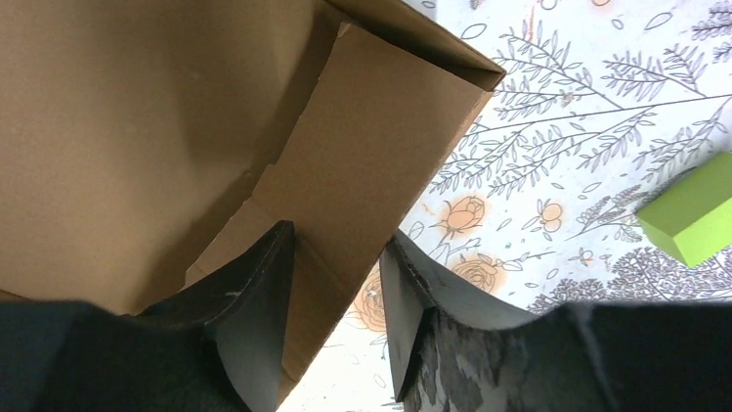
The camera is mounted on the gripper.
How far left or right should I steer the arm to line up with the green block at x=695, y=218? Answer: right: 16.3 centimeters
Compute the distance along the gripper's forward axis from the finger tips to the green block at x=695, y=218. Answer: 2.7 centimeters
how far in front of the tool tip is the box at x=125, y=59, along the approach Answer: 4.9 centimeters
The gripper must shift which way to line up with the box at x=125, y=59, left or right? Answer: left
